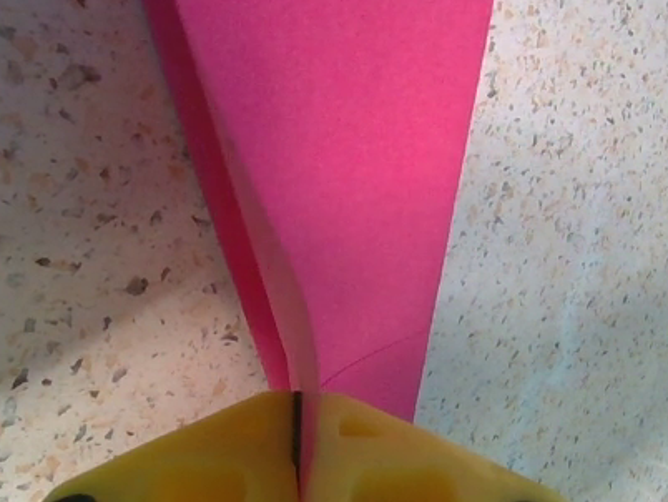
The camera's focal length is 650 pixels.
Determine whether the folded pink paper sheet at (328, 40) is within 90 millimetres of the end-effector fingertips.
Yes
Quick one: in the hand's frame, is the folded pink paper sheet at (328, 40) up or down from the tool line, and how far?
42 millimetres up
